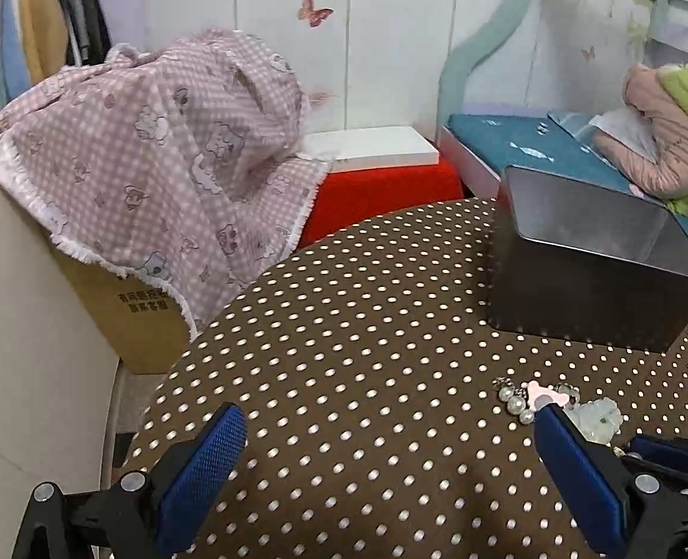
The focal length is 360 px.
- more distant: the point at x=310, y=535 or the point at x=136, y=216: point at x=136, y=216
- relative depth the point at x=125, y=324 wrt the point at x=184, y=271 (cm): 18
- proximity winner the point at x=479, y=112 vs the point at x=470, y=19: point at x=470, y=19
- camera range to the point at x=173, y=218 (cm): 64
